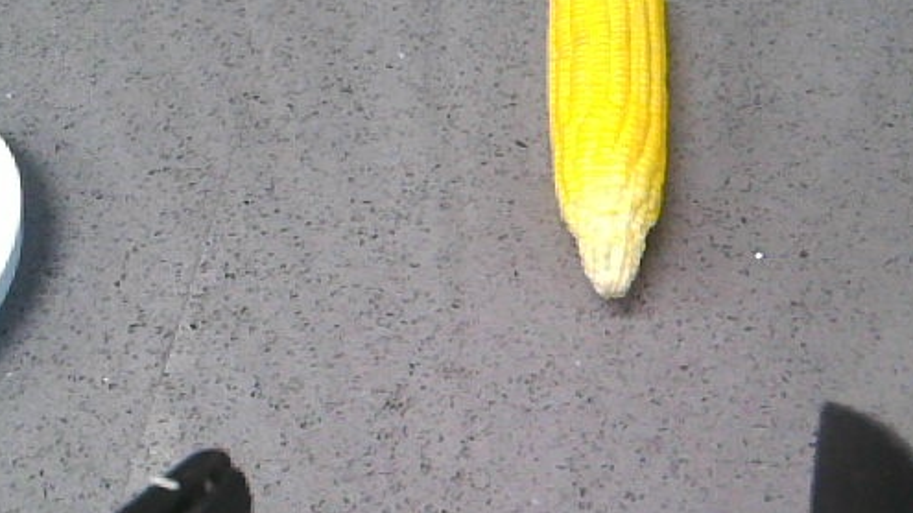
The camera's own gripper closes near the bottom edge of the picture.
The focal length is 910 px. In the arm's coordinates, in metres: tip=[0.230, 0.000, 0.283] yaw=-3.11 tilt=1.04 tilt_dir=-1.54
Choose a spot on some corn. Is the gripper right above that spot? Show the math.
Corn: at (607, 96)
Going straight down, the gripper lands: below the picture
Offset right in the picture ~ 0.028 m
Offset up in the picture ~ 0.218 m
Picture right, in the arm's axes = (cos(yaw), sin(yaw)) = (cos(-3.11), sin(-3.11)) = (-1.000, -0.032)
Picture up, in the arm's axes = (-sin(yaw), cos(yaw)) = (0.032, -1.000)
Move = offset right * picture right + offset up * picture up = 0.028 * (-1.000, -0.032) + 0.218 * (0.032, -1.000) = (-0.021, -0.219) m
Goal = tip + move = (0.230, 0.000) + (-0.021, -0.219) = (0.209, -0.219) m
Length of the move = sqrt((-0.021)**2 + (-0.219)**2) = 0.220 m
Lined up (within 0.02 m)? 0.220 >= 0.02, so no
